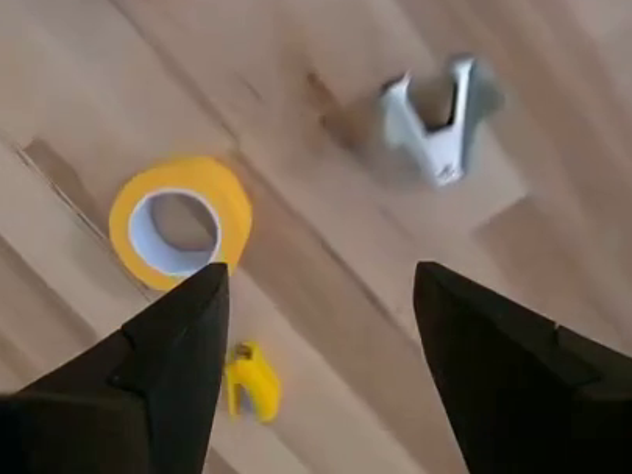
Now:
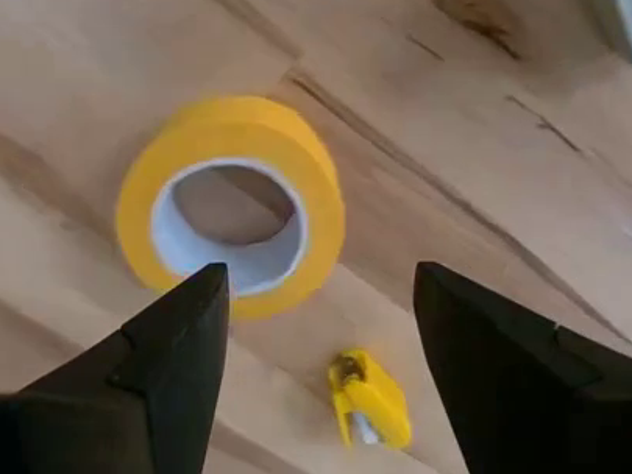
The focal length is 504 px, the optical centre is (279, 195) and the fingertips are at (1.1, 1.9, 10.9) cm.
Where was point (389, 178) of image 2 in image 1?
[285, 227]
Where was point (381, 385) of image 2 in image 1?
[260, 364]
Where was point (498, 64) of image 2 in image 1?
[355, 168]
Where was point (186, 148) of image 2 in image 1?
[159, 178]
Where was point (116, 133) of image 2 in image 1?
[123, 165]
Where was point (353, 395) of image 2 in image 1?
[239, 369]
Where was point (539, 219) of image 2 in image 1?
[380, 273]
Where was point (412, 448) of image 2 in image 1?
[275, 421]
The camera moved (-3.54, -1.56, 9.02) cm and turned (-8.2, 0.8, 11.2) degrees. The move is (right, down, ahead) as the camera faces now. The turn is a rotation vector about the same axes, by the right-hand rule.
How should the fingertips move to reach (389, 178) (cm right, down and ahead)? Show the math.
Match in image 1: (285, 227)
Lens distortion: small
With the camera's turn undone = (285, 227) rotated by (8.2, -0.8, -11.2) degrees = (277, 154)
Disparity in x = 277 - 389 = -112 px
Pixels from centre = 277 - 279 = -2 px
Depth = (focal length * move right - pixels from centre * move ahead) / disparity = (504 * (-3.54) - (-2) * 9.02) / (-112) = (-1784.16 - (-18.04)) / (-112) = -1766.12 / (-112) = 15.8 cm
Right of the camera = (x - centre x) * depth / focal length = (389 - 279) * 15.8 / 504 = 3.4 cm
Down from the camera = (y - centre y) * depth / focal length = (178 - 195) * 15.8 / 504 = -0.5 cm
Offset = (right, down, depth) - fingertips = (3.4, -0.5, 15.8) - (1.1, 1.9, 10.9) = (2.3, -2.4, 4.9) cm
If I closed now, would that point be between the fingertips? no
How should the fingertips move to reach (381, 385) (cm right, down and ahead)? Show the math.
Match in image 1: (260, 364)
Lens distortion: small
With the camera's turn undone = (260, 364) rotated by (8.2, -0.8, -11.2) degrees = (279, 288)
Disparity in x = 279 - 381 = -102 px
Pixels from centre = 279 - 279 = 0 px
Depth = (focal length * move right - pixels from centre * move ahead) / disparity = (504 * (-3.54) - 0 * 9.02) / (-102) = (-1784.16 - 0) / (-102) = -1784.16 / (-102) = 17.5 cm
Right of the camera = (x - centre x) * depth / focal length = (381 - 279) * 17.5 / 504 = 3.5 cm
Down from the camera = (y - centre y) * depth / focal length = (385 - 195) * 17.5 / 504 = 6.6 cm
Offset = (right, down, depth) - fingertips = (3.5, 6.6, 17.5) - (1.1, 1.9, 10.9) = (2.4, 4.7, 6.6) cm
If I closed now, would that point be between the fingertips? no
